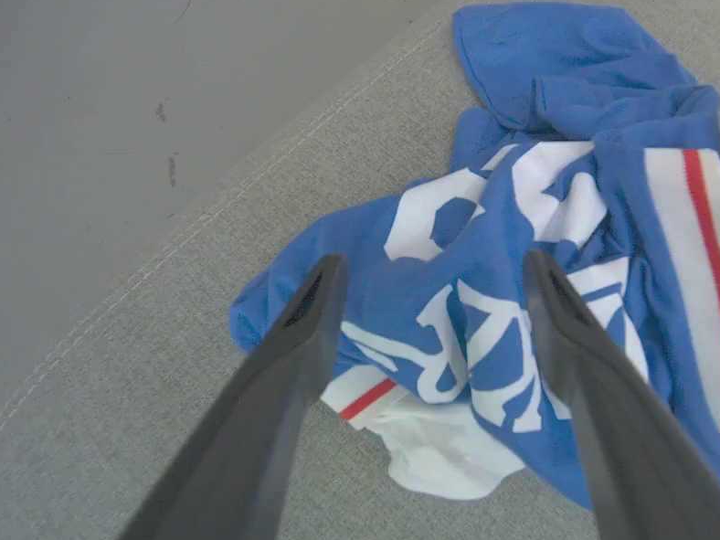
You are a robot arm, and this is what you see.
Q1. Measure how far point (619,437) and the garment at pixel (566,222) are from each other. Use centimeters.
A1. 9.3 centimeters

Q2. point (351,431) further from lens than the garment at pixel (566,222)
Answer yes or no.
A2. yes

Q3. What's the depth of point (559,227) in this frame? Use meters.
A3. 0.140 meters

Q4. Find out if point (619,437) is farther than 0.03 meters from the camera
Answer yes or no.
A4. yes

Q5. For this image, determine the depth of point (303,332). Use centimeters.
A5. 8.5 centimeters

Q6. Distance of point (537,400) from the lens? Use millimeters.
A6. 129 millimeters

